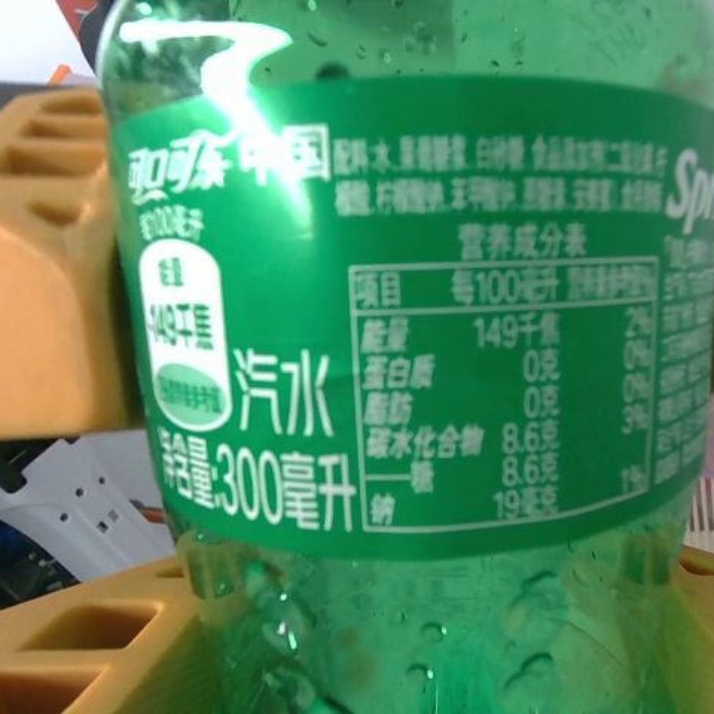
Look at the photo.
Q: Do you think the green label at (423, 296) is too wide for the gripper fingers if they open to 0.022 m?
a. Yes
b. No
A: a
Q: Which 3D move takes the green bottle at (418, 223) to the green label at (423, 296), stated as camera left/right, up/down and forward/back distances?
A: 0.000 m right; 0.006 m down; 0.001 m forward
